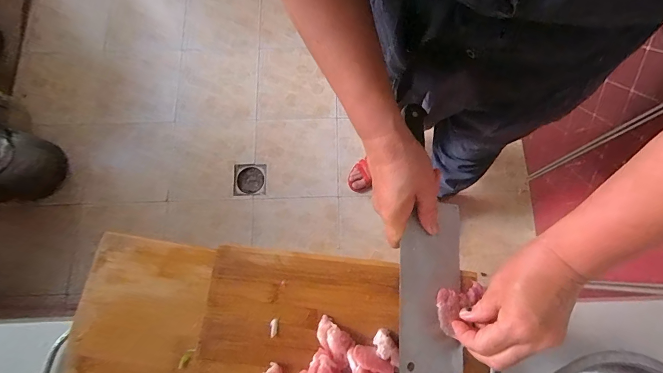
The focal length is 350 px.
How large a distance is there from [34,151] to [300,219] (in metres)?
0.764

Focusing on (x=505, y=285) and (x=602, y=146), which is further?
(x=602, y=146)

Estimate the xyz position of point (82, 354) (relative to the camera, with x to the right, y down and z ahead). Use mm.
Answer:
(-252, 172, 379)

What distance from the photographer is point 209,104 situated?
1.274 meters

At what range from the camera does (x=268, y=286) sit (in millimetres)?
379

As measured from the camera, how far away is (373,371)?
320 mm

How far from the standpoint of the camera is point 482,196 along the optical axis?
1187mm

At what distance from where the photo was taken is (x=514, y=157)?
1.174 meters

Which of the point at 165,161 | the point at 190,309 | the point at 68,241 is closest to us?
the point at 190,309

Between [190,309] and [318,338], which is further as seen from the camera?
[190,309]

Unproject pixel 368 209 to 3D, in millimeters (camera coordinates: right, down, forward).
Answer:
(127, 77, 1160)

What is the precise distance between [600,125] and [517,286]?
642 mm

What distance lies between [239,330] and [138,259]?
5.71 inches

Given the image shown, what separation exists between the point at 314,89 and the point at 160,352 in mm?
1049

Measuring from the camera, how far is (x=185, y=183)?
1.174 m

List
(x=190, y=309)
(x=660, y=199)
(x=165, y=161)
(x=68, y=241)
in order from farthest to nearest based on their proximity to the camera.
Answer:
(x=165, y=161)
(x=68, y=241)
(x=190, y=309)
(x=660, y=199)

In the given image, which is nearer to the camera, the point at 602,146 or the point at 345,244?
the point at 602,146

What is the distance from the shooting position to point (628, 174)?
25.1 centimetres

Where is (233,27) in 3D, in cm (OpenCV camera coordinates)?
(-36.8, -60.2, 137.2)

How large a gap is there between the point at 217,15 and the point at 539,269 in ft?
4.660

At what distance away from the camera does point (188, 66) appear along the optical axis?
1.286 m

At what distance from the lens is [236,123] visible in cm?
126.0

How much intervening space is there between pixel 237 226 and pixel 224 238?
0.184ft
